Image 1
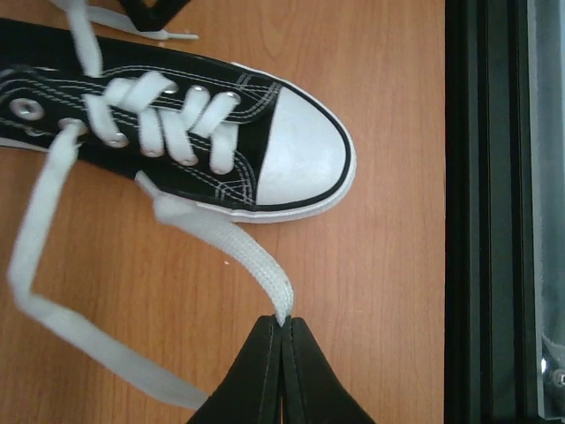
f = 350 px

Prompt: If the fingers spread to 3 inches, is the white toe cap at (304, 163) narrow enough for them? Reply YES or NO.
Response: YES

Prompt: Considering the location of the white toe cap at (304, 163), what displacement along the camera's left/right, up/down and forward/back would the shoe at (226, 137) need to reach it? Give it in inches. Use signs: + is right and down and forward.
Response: +1.6, +0.4, +0.5

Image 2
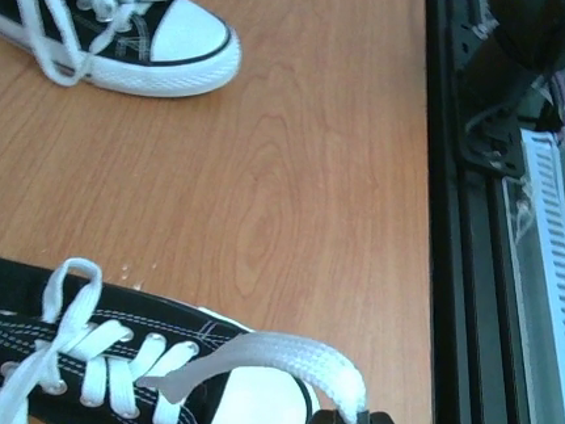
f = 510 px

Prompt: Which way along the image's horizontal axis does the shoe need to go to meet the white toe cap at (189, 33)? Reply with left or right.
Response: right

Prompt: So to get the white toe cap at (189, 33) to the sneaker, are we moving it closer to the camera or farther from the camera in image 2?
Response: closer

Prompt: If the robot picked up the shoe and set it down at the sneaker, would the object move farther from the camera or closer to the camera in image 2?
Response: closer

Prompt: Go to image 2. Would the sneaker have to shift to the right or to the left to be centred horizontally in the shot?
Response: right

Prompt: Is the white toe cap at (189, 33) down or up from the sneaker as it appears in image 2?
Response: up

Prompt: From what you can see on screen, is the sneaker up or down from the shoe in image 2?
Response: down

